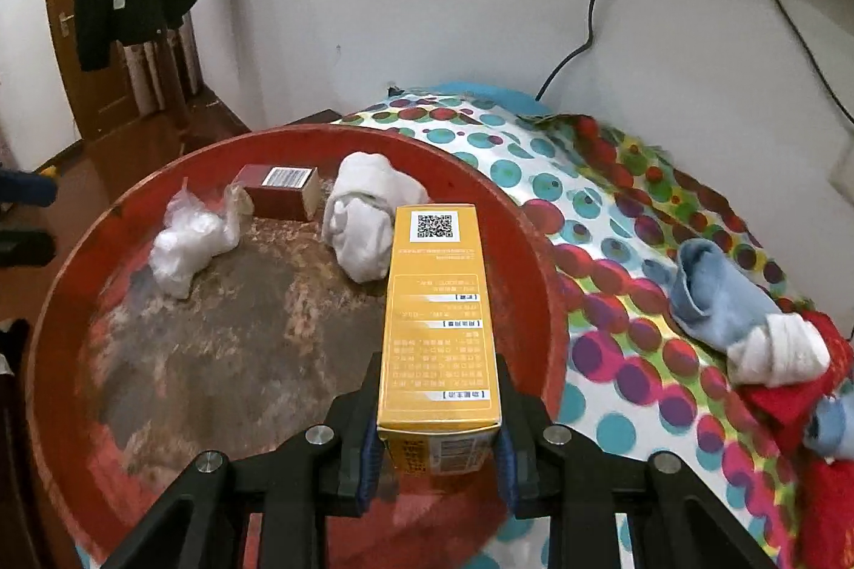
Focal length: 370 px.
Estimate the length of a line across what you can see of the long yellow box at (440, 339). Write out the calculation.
Physical size ≈ 2.9 cm
Opposite edges: (384, 339), (493, 339)
Apparent size = 493 − 384 = 109 px
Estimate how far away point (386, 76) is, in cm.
54.6
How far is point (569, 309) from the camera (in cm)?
21.7
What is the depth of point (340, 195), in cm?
20.9
